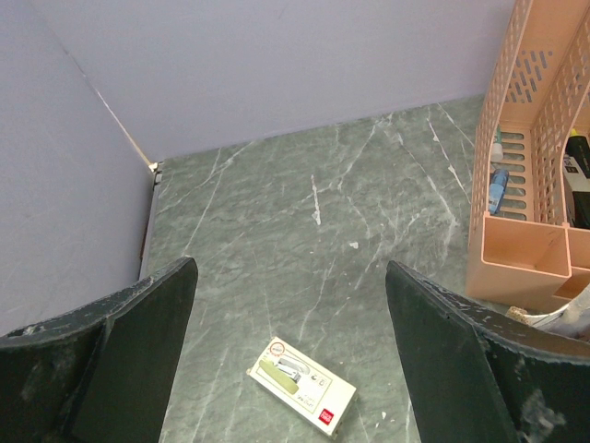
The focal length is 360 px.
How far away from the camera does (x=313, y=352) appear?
17.62 inches

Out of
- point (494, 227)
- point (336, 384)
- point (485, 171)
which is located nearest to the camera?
point (336, 384)

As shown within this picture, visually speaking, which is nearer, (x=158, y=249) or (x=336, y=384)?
(x=336, y=384)

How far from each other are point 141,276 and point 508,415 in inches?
22.66

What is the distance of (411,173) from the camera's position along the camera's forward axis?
581 mm

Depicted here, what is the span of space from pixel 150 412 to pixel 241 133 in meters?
0.620

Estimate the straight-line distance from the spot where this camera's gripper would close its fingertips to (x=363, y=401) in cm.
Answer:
32.4

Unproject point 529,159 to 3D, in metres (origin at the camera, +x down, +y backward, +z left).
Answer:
(-0.100, -0.552, -0.364)

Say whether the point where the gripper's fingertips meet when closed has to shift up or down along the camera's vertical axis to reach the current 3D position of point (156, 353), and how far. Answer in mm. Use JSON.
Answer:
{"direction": "down", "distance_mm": 22}

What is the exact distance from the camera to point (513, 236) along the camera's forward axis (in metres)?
0.426

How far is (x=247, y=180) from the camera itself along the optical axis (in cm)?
63.6

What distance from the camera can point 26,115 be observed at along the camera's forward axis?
428mm

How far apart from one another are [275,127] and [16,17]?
396 millimetres

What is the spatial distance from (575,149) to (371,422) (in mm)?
488

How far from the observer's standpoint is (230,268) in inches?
21.18

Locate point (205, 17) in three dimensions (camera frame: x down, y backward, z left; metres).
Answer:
(-0.297, -0.516, 0.128)

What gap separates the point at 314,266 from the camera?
516 mm

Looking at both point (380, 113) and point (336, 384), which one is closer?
point (336, 384)

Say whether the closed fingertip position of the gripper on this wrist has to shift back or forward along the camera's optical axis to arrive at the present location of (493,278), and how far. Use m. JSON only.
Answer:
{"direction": "forward", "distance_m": 0.252}

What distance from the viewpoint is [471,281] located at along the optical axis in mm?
430

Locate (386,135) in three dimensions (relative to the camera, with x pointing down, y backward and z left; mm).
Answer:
(-157, -641, -164)

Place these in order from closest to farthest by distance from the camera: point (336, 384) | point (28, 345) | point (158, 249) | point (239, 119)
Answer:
1. point (28, 345)
2. point (336, 384)
3. point (158, 249)
4. point (239, 119)

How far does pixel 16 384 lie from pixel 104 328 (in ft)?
0.082

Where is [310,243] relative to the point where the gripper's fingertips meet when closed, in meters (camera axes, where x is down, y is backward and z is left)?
(0.010, -0.391, -0.023)

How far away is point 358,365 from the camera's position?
0.429 meters

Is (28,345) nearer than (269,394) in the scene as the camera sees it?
Yes

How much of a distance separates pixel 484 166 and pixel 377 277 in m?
0.205
